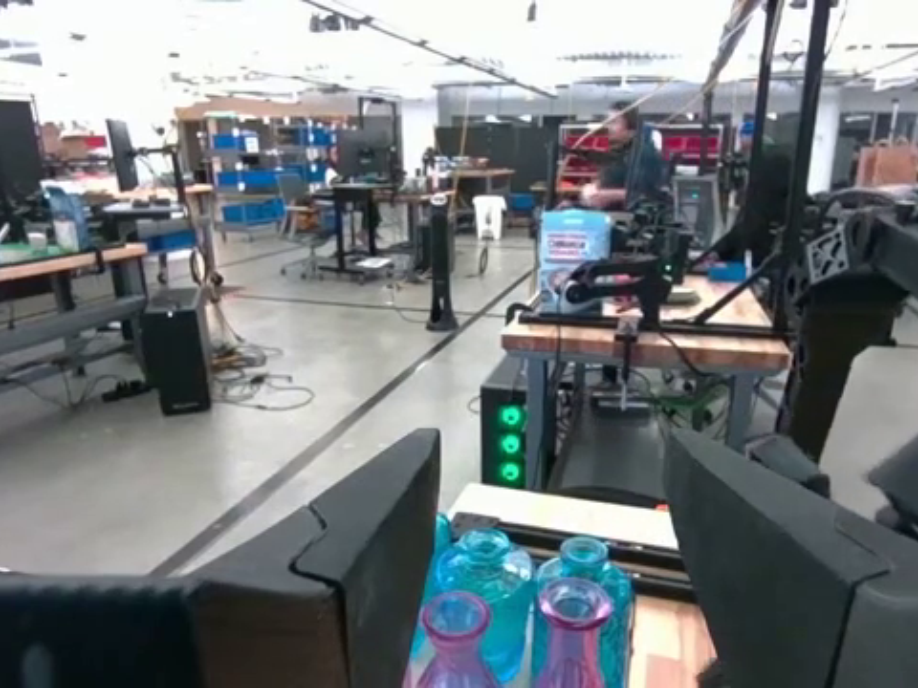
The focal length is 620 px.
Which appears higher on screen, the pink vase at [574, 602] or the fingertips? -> the fingertips
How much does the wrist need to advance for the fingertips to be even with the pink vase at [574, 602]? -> 14.7 cm
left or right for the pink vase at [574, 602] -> right
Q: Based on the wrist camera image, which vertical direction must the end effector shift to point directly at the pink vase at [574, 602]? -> down
